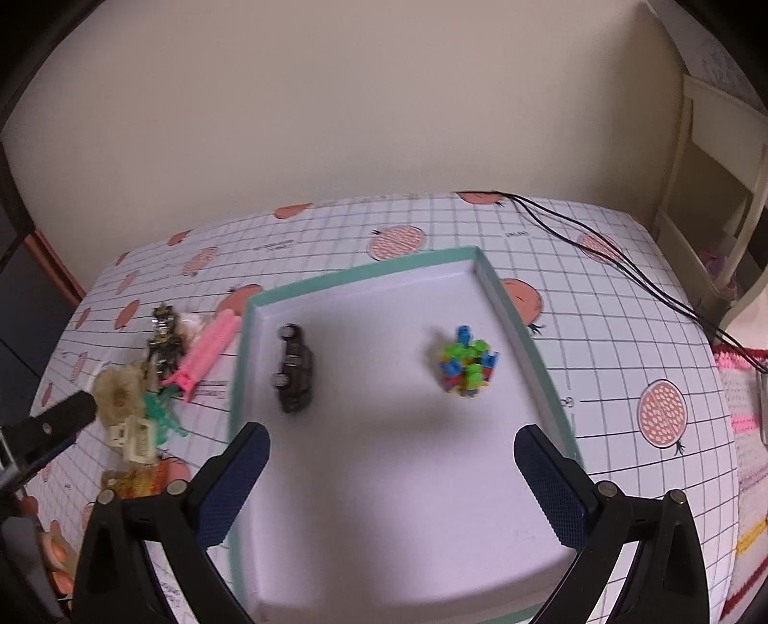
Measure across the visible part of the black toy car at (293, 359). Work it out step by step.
Real size ≈ 7.1 cm
Endpoints: (293, 323), (293, 413)
Size in pixels = 413 - 323 = 90 px
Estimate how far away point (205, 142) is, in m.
0.378
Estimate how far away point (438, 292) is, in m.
0.271
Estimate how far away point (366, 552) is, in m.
0.155
